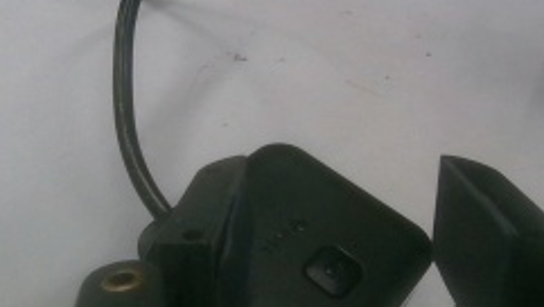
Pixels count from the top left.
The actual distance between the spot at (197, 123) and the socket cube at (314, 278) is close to 5 inches.
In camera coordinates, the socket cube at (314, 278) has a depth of 4 inches.
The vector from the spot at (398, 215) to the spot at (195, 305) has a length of 3 inches.
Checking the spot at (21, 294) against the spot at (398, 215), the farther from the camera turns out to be the spot at (21, 294).
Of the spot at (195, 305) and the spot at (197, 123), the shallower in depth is the spot at (195, 305).
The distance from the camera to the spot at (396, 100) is 11 inches.
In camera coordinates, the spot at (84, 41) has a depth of 11 inches.
